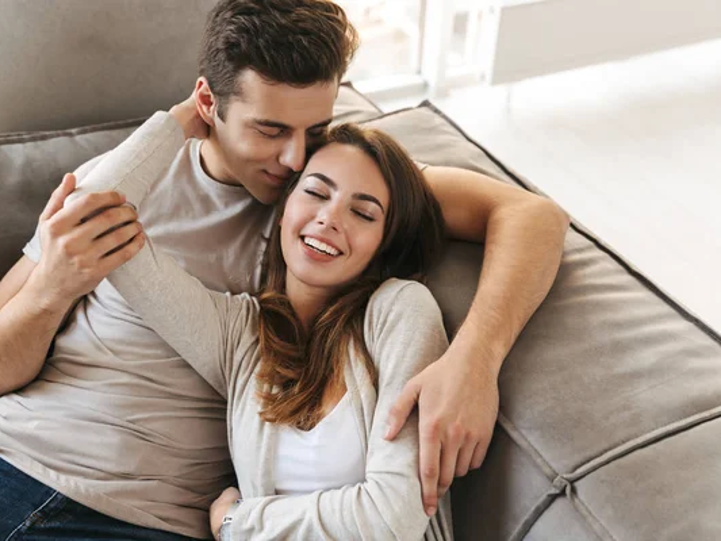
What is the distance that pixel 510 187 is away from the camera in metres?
1.35

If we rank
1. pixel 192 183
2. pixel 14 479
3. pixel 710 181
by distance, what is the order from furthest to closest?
pixel 710 181
pixel 192 183
pixel 14 479

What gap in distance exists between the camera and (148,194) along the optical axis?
1401 mm

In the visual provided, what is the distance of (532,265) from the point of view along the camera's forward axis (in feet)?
3.92

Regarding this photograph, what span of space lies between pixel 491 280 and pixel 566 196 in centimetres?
150

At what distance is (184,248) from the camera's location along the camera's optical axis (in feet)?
4.48

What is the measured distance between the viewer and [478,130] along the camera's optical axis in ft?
9.53

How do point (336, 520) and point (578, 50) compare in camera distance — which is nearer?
point (336, 520)

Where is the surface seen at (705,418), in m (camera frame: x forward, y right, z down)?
(0.98, 0.45, 0.20)

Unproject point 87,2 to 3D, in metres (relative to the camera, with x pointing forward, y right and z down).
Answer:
(1.55, -0.57, -0.56)

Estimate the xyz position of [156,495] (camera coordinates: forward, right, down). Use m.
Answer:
(1.17, -0.32, 0.36)

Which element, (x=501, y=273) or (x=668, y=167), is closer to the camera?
(x=501, y=273)

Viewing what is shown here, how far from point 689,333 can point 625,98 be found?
2.27 m

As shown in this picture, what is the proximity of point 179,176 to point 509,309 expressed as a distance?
2.30 feet

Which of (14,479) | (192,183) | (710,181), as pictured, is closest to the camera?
(14,479)

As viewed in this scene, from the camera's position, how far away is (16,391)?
49.4 inches

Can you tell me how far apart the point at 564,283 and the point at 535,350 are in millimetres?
173

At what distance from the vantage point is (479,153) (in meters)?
1.57

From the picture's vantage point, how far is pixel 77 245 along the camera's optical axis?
1.03 metres

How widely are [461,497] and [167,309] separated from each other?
538 millimetres

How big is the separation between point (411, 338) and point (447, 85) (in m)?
2.23

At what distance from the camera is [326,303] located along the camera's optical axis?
1.30m
